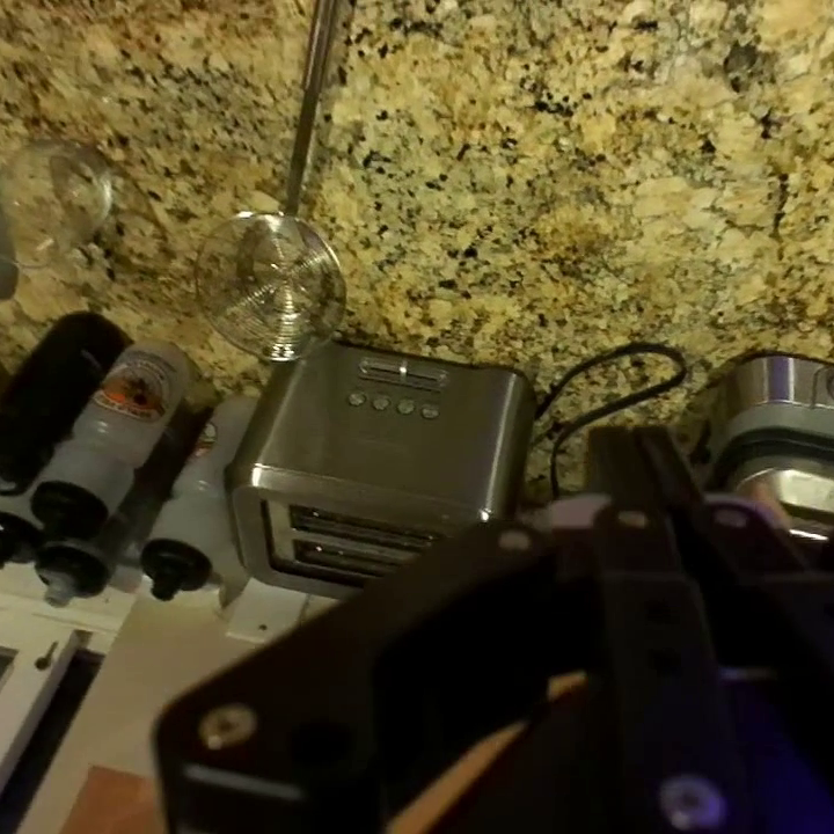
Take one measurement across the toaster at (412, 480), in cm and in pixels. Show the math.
Actual span ≈ 25.6 cm
Edge pixels: (237, 454), (517, 497)
Apparent span = √((517 - 237)² + (497 - 454)²) = 283 px
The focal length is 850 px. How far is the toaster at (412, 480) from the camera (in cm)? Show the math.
Depth = focal length · actual span / apparent span = 850 · 25.6 / 283 = 76.9 cm
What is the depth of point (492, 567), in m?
0.12
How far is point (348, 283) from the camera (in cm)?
82.1
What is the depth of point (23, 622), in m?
0.92
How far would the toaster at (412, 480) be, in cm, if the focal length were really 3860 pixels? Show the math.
Depth = focal length · actual span / apparent span = 3860 · 25.6 / 283 = 349.2 cm
